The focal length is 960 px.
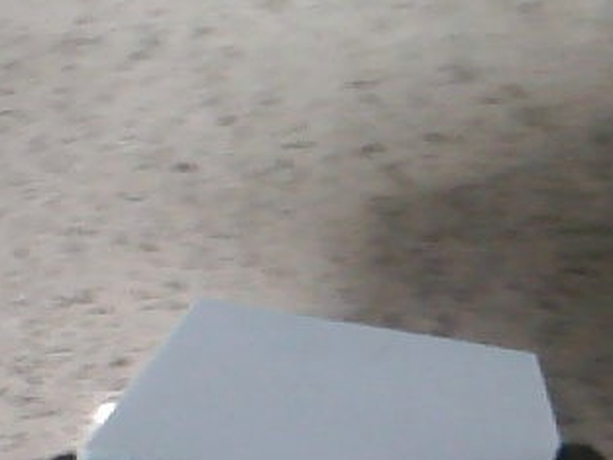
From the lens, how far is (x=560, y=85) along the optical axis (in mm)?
209

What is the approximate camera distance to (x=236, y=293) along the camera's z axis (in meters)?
0.226

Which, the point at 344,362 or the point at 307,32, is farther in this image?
the point at 307,32

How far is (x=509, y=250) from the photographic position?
21.2cm

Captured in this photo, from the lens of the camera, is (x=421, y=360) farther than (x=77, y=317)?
No

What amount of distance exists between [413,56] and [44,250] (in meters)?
0.100

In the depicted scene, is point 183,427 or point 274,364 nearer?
point 183,427

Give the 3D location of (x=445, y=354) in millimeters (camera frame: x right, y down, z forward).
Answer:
(21, 19, 145)

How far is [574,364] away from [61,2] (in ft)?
0.478

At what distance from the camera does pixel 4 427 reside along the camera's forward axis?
0.240m

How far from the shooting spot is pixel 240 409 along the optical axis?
0.120 meters

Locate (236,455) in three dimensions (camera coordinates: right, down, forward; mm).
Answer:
(-8, 25, 109)

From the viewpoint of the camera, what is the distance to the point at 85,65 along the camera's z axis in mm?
234

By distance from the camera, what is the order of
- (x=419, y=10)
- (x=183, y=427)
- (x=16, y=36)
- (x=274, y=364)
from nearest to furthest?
1. (x=183, y=427)
2. (x=274, y=364)
3. (x=419, y=10)
4. (x=16, y=36)

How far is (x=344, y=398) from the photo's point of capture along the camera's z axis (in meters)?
0.127

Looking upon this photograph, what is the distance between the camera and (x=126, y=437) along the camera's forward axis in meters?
0.110

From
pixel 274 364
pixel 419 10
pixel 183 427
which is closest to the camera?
pixel 183 427

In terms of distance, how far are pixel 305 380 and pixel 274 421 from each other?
0.014 meters

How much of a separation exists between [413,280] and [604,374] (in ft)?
0.151

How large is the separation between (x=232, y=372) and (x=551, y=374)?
103 mm

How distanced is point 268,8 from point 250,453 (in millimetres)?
137

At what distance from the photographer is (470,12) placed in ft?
0.700

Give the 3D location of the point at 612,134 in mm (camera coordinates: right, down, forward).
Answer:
(65, -20, 207)
